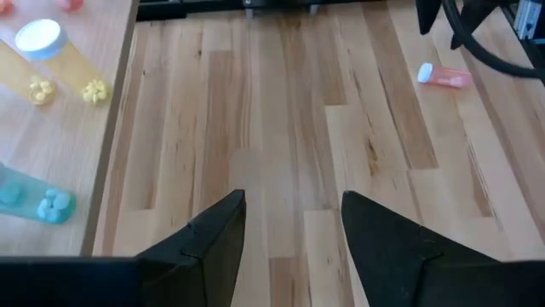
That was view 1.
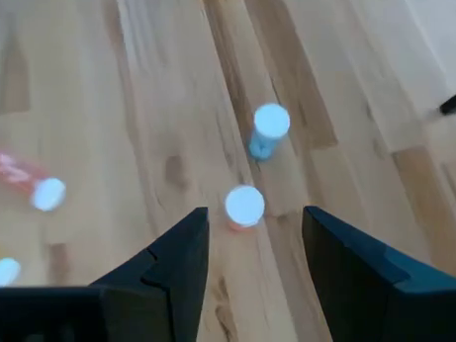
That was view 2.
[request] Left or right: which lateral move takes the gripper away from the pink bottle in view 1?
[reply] left
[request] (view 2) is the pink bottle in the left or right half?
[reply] left
